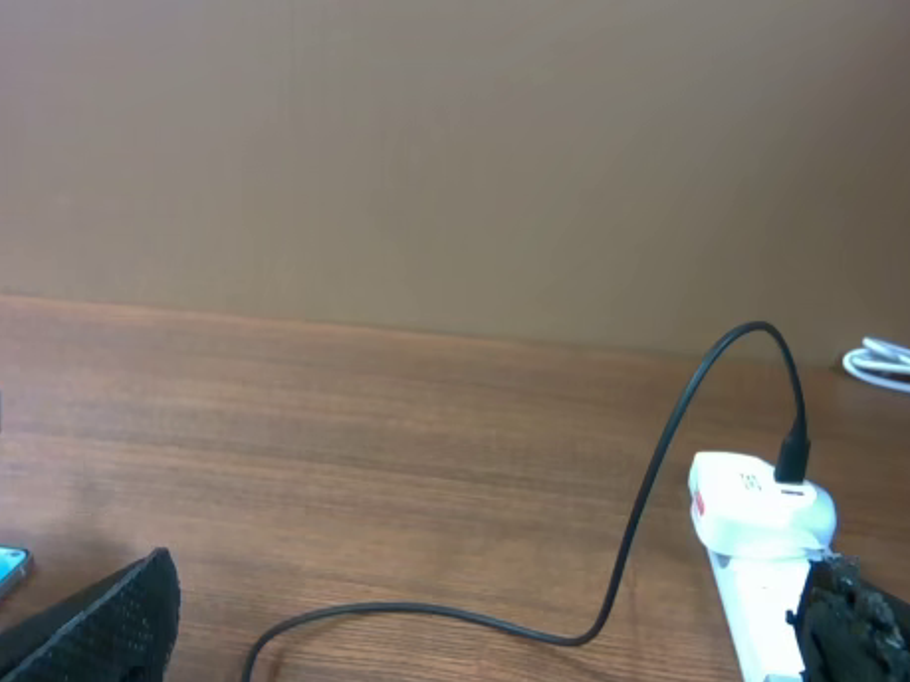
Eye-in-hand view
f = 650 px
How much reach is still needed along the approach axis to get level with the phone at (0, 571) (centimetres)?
Roughly 16.9cm.
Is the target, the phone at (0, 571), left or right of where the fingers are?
Left.
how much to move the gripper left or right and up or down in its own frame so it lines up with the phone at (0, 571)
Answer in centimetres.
Left by 24.4cm and down by 15.8cm.
